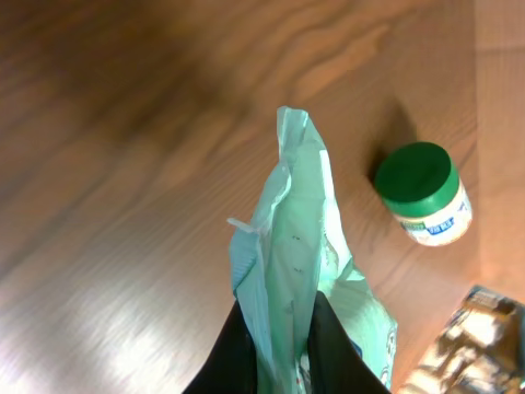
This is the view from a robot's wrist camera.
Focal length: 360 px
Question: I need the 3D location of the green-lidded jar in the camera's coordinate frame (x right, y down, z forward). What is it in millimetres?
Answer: [122, -8, 297]

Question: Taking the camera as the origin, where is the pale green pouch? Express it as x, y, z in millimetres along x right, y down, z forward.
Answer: [5, 16, 86]

